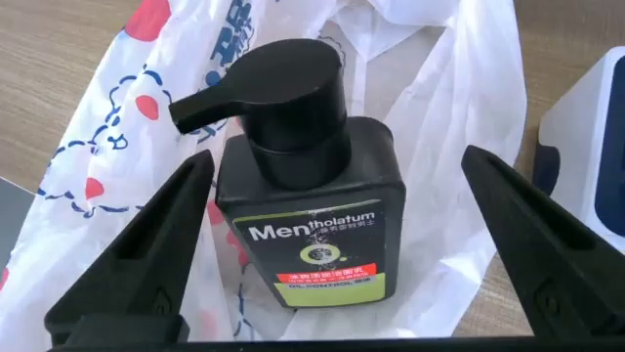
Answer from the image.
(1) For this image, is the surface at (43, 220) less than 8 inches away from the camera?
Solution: yes
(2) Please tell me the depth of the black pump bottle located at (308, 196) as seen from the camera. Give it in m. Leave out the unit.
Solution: 0.109
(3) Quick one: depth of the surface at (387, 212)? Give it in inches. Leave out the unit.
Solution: 4.6
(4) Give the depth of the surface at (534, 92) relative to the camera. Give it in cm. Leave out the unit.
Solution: 22.5
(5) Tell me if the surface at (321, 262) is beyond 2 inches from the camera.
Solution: yes
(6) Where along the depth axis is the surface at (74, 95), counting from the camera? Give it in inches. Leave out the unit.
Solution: 11.3
